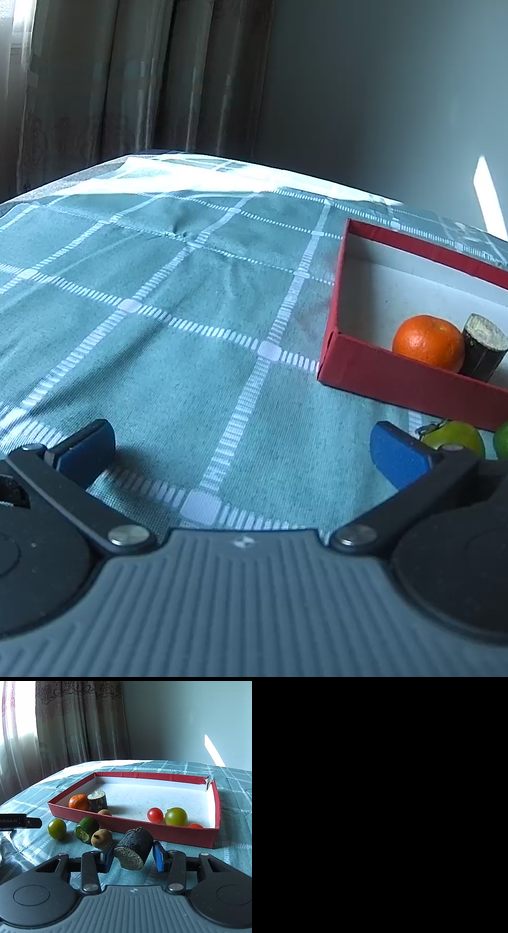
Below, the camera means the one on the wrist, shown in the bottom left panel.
estimated depth of the green cut chunk at pixel (87, 829) (mm): 203
sensor-to-pixel (16, 796) distance (mm): 472
estimated depth of the smooth green tomato at pixel (57, 829) (mm): 214
3D distance between the green cut chunk at pixel (87, 829) and the orange tangerine at pixel (79, 801) (mm): 81
lens-to-pixel (152, 870) distance (mm): 156
distance from camera to the orange tangerine at pixel (79, 801) (mm): 266
